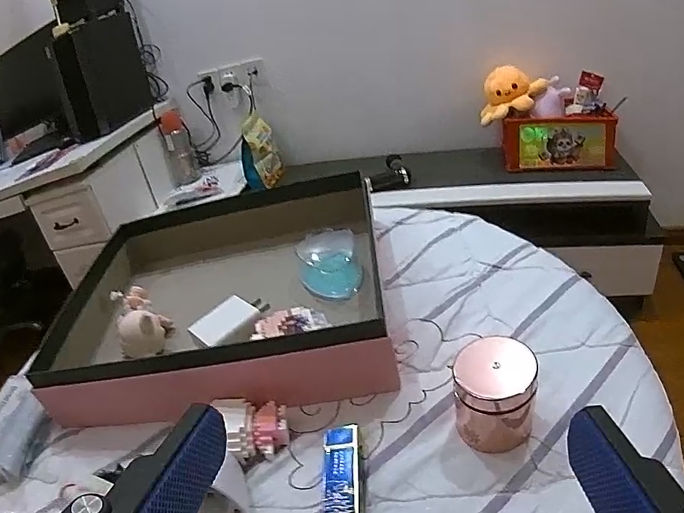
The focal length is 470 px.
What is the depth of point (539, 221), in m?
1.18
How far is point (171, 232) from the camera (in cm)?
45.8
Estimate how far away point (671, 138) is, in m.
1.31
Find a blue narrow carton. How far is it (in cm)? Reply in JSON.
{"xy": [341, 444], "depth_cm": 25.0}
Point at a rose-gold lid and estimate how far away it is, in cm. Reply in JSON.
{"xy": [496, 368], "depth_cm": 23.3}
